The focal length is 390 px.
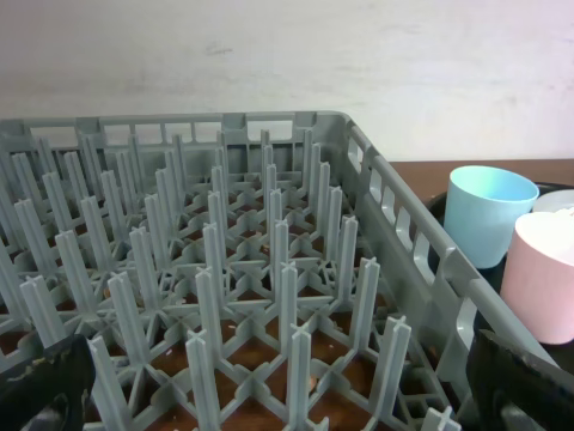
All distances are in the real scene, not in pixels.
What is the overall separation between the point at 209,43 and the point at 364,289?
0.43m

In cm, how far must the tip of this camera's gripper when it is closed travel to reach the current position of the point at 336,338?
21.5

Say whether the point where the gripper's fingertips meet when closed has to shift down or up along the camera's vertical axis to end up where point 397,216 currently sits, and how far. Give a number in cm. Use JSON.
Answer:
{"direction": "up", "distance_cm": 3.3}

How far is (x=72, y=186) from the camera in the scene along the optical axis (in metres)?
0.47

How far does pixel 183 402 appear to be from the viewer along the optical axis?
24.5 cm

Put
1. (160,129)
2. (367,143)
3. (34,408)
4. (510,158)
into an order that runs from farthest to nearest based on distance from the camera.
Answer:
(510,158)
(160,129)
(367,143)
(34,408)

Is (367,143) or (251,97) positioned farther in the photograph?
(251,97)

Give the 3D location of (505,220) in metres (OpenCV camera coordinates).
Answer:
(0.196, 0.005, 0.349)

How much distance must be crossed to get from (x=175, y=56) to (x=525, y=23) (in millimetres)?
501

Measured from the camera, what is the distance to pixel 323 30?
538 mm

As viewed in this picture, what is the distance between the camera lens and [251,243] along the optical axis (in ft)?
1.30

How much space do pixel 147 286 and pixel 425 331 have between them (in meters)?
0.22

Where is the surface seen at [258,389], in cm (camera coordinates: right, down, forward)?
(-1.9, 11.5, 25.5)

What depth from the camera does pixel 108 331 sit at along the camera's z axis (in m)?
0.29

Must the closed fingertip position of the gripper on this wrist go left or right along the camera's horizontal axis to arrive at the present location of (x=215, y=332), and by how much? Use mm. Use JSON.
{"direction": "left", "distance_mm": 46}

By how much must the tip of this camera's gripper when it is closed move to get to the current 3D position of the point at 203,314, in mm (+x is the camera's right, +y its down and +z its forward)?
(-52, 30, 155)

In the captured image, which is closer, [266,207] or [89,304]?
[89,304]

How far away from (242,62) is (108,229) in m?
0.30

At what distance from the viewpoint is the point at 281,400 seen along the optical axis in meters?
0.26

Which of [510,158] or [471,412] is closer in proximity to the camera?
[471,412]

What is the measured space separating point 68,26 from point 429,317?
561 mm

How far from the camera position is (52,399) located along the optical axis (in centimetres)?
7.9

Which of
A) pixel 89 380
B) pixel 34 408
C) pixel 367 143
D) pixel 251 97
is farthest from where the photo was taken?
pixel 251 97

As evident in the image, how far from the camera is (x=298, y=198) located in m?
0.49

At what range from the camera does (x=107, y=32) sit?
1.704ft

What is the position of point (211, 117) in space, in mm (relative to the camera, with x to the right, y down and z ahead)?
(-100, -128, 511)

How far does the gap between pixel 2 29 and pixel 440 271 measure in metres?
0.61
